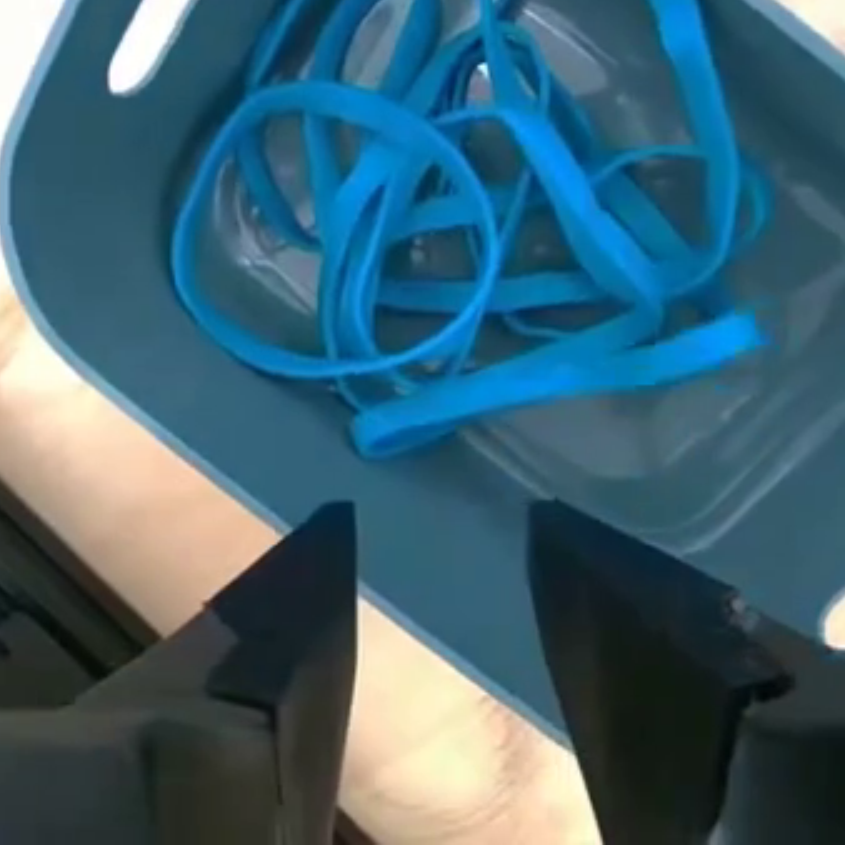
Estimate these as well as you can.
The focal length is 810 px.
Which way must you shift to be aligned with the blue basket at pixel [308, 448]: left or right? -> My answer: left.
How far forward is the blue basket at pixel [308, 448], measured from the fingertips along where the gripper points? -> About 3.9cm, forward only.
